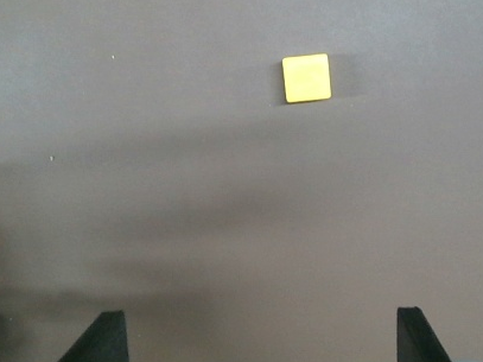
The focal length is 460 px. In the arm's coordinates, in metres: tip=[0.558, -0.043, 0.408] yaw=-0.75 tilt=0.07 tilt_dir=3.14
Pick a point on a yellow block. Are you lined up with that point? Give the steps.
Yellow block: pixel (306, 72)
Going straight down, the gripper lands at: (297, 143)
Gap right in the picture ≈ 0.013 m
Gap up in the picture ≈ 0.084 m
Picture right, in the arm's axes = (cos(yaw), sin(yaw)) = (cos(-0.75), sin(-0.75)) = (0.732, -0.682)
Picture up, in the arm's axes = (-sin(yaw), cos(yaw)) = (0.682, 0.732)
Move = gap right × picture right + gap up × picture up = 0.013 × (0.732, -0.682) + 0.084 × (0.682, 0.732) = (0.067, 0.053) m
Target = tip + move = (0.558, -0.043) + (0.067, 0.053) = (0.625, 0.010) m
Length of the move = √(0.067² + 0.053²) = 0.085 m
Lined up (within 0.02 m)? 0.085 ≥ 0.02, so no
